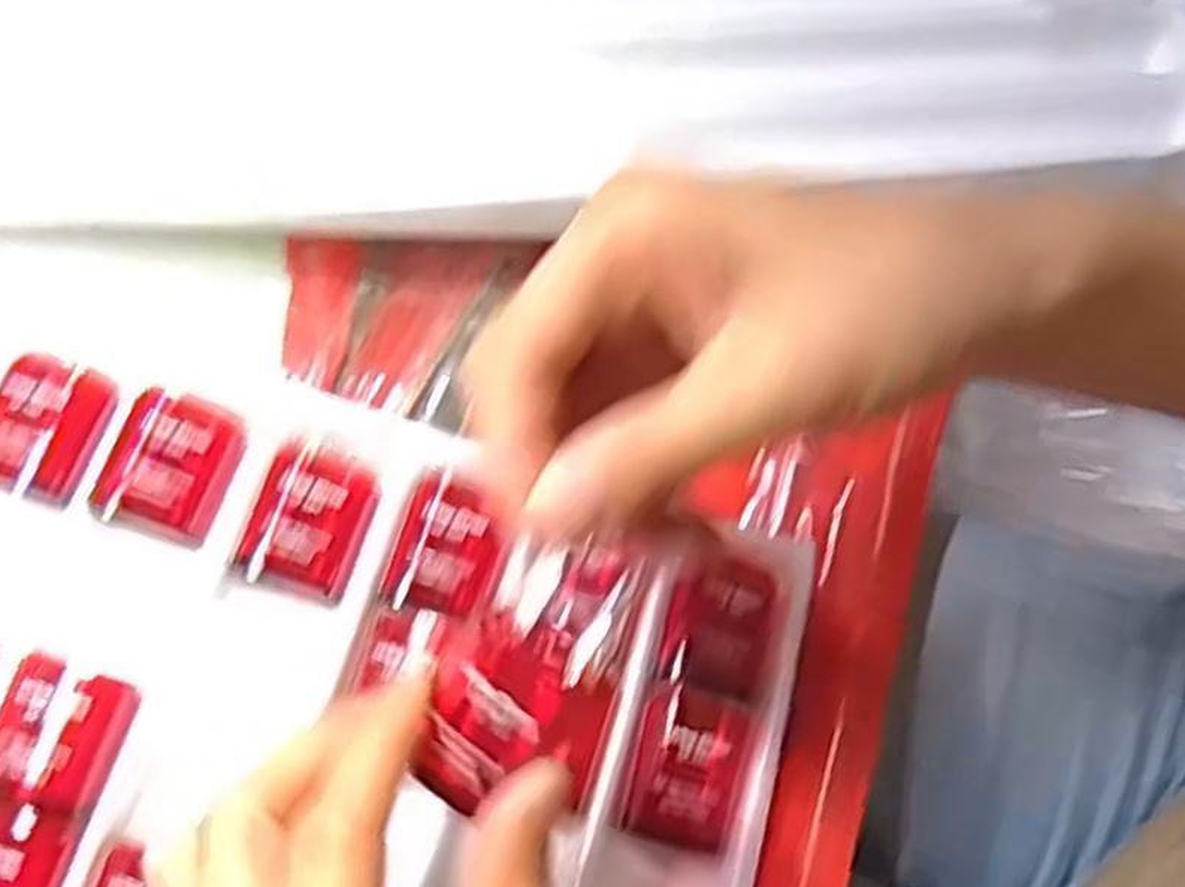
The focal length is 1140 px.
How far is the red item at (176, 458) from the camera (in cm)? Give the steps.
Endpoints: (199, 399), (139, 531)
Real size ≈ 4.2 cm
Size in pixels = √((199 - 139)² + (531 - 399)²) = 145 px
Distance from the camera = focal length · real size / size in pixels = 1140 · 4.2 / 145 = 33.0 cm
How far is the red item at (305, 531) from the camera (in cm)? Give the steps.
Endpoints: (336, 449), (281, 591)
Real size ≈ 4.4 cm
Size in pixels = √((336 - 281)² + (591 - 449)²) = 152 px
Distance from the camera = focal length · real size / size in pixels = 1140 · 4.4 / 152 = 33.0 cm
